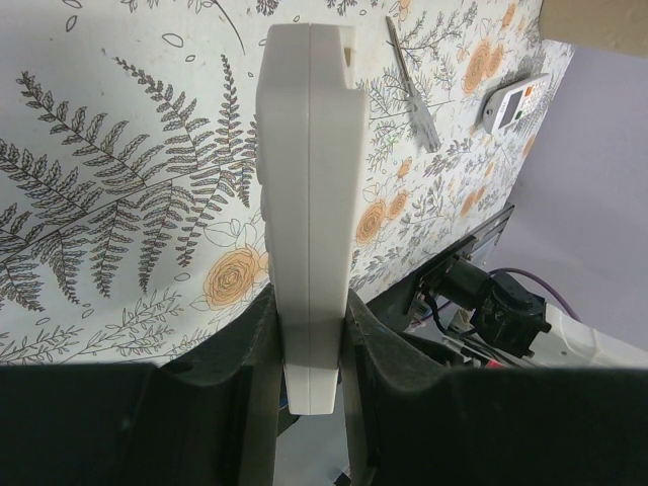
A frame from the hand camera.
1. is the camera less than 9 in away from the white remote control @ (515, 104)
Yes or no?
No.
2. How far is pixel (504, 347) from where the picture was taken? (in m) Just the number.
0.522
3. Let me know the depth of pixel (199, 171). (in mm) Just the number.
179
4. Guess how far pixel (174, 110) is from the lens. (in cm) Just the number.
15.6
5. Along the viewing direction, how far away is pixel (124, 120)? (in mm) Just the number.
143
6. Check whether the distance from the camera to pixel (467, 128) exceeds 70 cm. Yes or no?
No.
